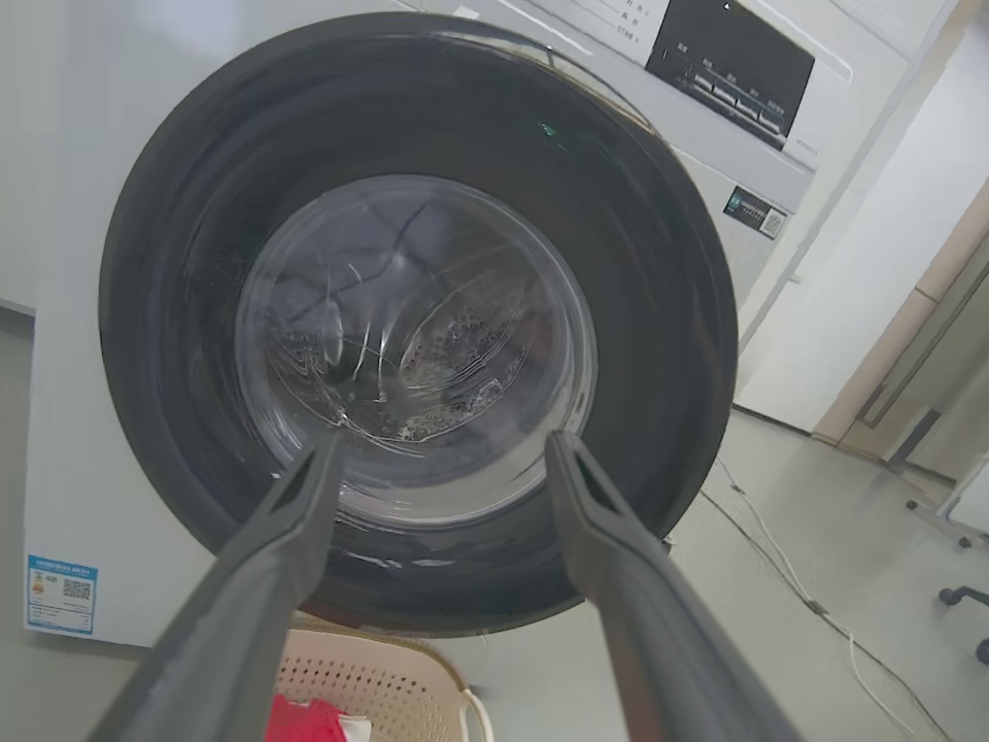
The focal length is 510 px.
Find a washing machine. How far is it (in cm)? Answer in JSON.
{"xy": [268, 279], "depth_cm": 42.4}
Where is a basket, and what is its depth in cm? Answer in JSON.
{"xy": [382, 676], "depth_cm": 55.3}
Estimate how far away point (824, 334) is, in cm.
314.2
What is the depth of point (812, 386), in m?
3.32
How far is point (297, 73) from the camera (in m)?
0.32
